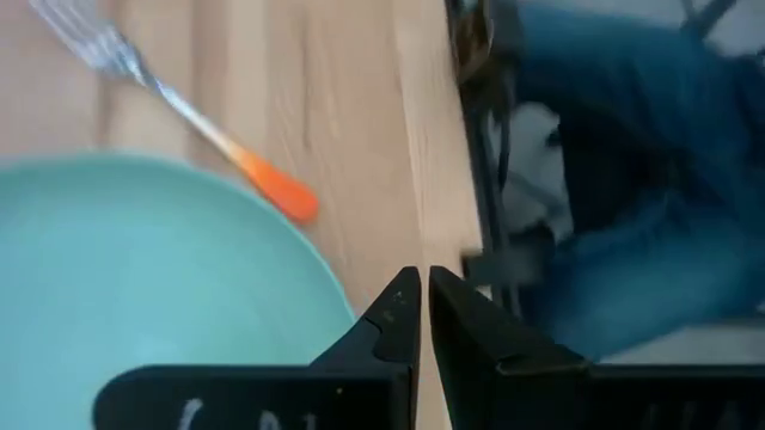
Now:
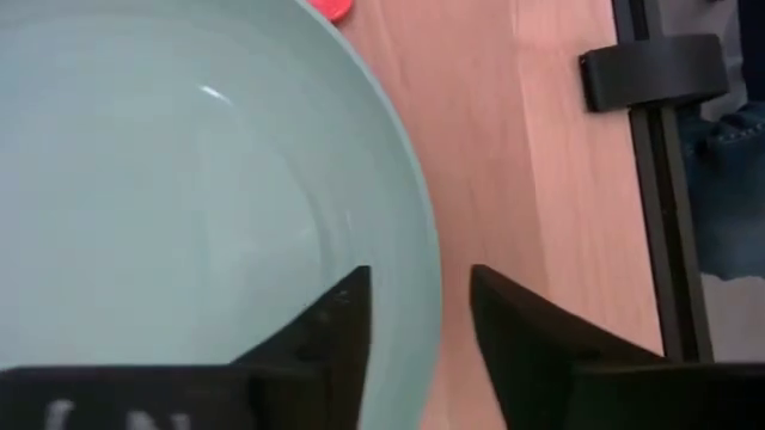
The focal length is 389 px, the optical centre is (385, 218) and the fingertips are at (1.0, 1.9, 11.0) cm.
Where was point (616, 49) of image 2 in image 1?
[482, 254]
